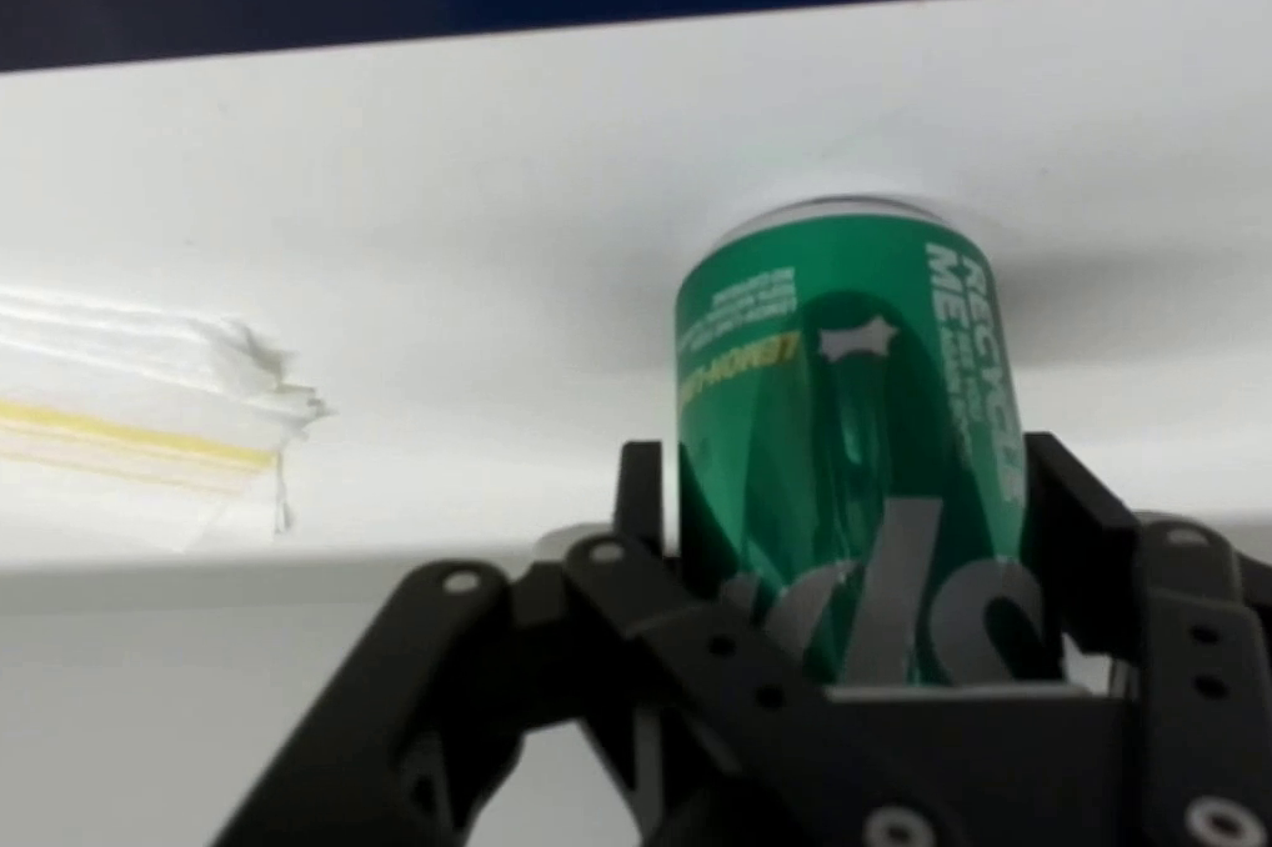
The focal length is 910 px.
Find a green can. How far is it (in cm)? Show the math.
Position in the image: (854, 470)
Edges: (681, 480), (1020, 425)
Size in the image = √((1020 - 681)² + (480 - 425)²) = 343 px
True size ≈ 5.3 cm
Distance = focal length · true size / size in the image = 910 · 5.3 / 343 = 14.1 cm
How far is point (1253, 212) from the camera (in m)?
0.15
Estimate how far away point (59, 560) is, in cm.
34.9
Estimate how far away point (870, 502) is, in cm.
12.7
